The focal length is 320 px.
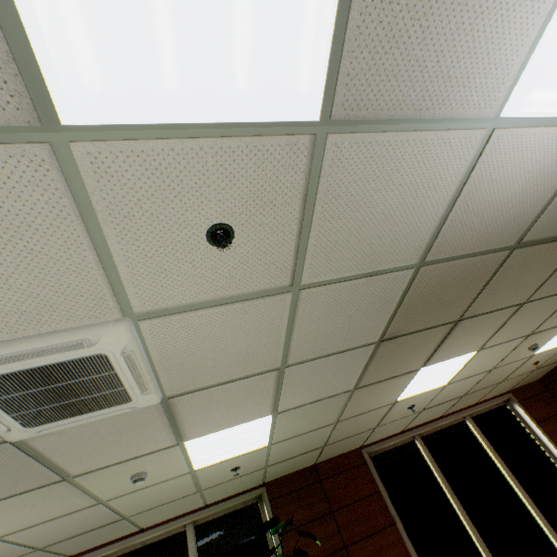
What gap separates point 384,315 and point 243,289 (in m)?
1.42

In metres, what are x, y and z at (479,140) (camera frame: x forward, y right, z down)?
(1.71, 1.10, -0.75)

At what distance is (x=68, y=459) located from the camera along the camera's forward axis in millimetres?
2663

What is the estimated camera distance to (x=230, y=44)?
1090 millimetres

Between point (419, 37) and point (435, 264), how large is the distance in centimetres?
158

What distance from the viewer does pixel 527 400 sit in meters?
7.06

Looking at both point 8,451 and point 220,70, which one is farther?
point 8,451

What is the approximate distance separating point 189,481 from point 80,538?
69.2 inches

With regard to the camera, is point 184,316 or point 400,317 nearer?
point 184,316

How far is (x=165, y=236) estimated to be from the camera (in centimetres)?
150

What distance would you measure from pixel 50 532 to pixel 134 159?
15.7 ft

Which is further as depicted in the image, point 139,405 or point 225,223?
point 139,405

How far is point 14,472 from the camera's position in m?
2.52

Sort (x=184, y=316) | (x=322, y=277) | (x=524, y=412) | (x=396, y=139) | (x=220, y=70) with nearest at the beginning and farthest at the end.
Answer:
(x=220, y=70)
(x=396, y=139)
(x=184, y=316)
(x=322, y=277)
(x=524, y=412)

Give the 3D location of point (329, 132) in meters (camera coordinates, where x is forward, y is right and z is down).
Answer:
(1.43, 0.23, -0.65)

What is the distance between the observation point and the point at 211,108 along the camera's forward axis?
120 cm

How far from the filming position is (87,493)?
130 inches

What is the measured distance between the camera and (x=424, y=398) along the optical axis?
202 inches

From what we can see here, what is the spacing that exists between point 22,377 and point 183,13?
1.90 meters

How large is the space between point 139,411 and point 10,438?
2.56 feet

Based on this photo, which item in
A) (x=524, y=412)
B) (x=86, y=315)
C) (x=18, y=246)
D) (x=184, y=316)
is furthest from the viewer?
(x=524, y=412)

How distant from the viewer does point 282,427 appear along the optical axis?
383 cm

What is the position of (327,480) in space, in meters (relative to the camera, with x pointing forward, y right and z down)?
(5.62, 0.91, 3.70)
